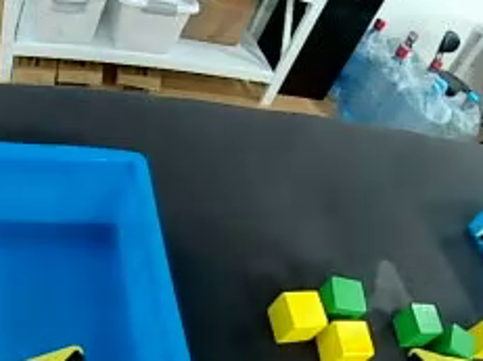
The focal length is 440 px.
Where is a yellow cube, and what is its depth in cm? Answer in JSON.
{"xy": [295, 311], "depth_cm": 31.4}
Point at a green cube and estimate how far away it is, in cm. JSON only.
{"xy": [341, 295], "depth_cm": 34.2}
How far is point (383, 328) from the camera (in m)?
0.37
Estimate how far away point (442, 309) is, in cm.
42.1
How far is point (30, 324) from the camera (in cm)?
25.4
